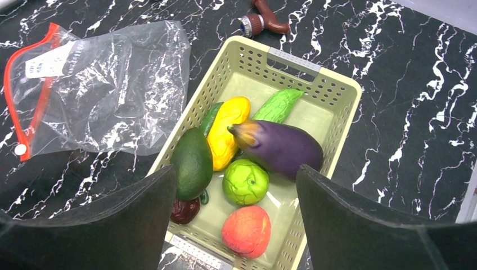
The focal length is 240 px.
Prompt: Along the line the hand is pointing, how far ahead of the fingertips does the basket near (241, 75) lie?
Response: roughly 28.2 centimetres

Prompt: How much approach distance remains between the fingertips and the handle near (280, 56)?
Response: roughly 23.4 centimetres

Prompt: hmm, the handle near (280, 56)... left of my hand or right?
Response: right

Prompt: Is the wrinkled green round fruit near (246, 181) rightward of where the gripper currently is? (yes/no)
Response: yes

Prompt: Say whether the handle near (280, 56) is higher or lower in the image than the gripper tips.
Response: higher

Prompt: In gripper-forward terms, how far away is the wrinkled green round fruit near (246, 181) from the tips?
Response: roughly 7.9 centimetres

